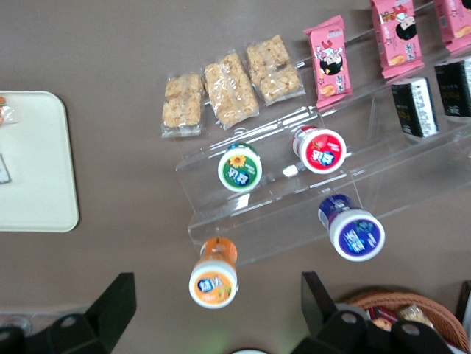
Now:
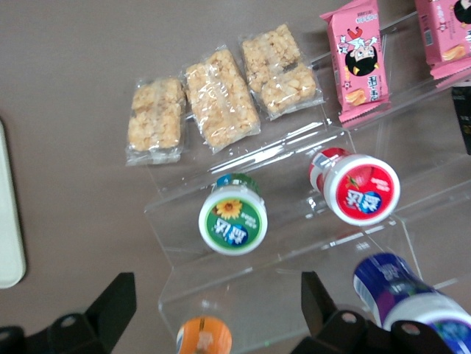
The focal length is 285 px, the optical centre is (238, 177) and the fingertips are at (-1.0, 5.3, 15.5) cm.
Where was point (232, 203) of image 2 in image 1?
[239, 157]
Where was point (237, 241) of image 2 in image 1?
[242, 182]
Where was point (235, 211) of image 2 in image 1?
[241, 162]
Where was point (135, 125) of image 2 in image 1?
[168, 108]
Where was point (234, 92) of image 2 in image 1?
[240, 85]
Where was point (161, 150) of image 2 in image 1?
[187, 126]
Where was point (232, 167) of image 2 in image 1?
[239, 140]
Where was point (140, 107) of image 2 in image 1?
[171, 95]
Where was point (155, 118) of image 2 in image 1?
[183, 103]
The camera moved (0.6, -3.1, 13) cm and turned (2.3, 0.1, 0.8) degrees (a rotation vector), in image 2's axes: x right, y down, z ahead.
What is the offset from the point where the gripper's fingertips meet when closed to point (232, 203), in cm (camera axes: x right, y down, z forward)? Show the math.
Match in image 1: (239, 157)
Lens distortion: small
Without the rotation = (239, 157) rotated by (-2.3, -0.1, -0.8) degrees = (238, 168)
Parallax in y = 168 − 203 = -35 px
Pixels from centre = 168 − 177 = -9 px
Depth = (focal length × move down − pixels from centre × move ahead) ÷ parallax = (285 × (-3.1) − (-9) × 13) ÷ (-35) = (-883.5 − (-117)) ÷ (-35) = -766.5 ÷ (-35) = 21.9 cm
Right of the camera = (x − centre x) × depth ÷ focal length = (232 − 238) × 21.9 ÷ 285 = -0.5 cm
Down from the camera = (y − centre y) × depth ÷ focal length = (203 − 177) × 21.9 ÷ 285 = 2.0 cm
Offset = (right, down, depth) − fingertips = (-0.5, 2.0, 21.9) − (-1.0, 5.3, 15.5) = (0.5, -3.3, 6.4) cm
Would closing now pinch that exact spot? no
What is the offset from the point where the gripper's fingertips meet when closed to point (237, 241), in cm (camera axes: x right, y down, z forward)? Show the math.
Match in image 1: (242, 182)
Lens distortion: small
Without the rotation = (242, 182) rotated by (-2.3, -0.1, -0.8) degrees = (242, 193)
Parallax in y = 193 − 241 = -48 px
Pixels from centre = 193 − 177 = 16 px
Depth = (focal length × move down − pixels from centre × move ahead) ÷ parallax = (285 × (-3.1) − 16 × 13) ÷ (-48) = (-883.5 − 208) ÷ (-48) = -1091.5 ÷ (-48) = 22.7 cm
Right of the camera = (x − centre x) × depth ÷ focal length = (237 − 238) × 22.7 ÷ 285 = -0.1 cm
Down from the camera = (y − centre y) × depth ÷ focal length = (241 − 177) × 22.7 ÷ 285 = 5.1 cm
Offset = (right, down, depth) − fingertips = (-0.1, 5.1, 22.7) − (-1.0, 5.3, 15.5) = (0.9, -0.2, 7.2) cm
Would closing now pinch that exact spot? no
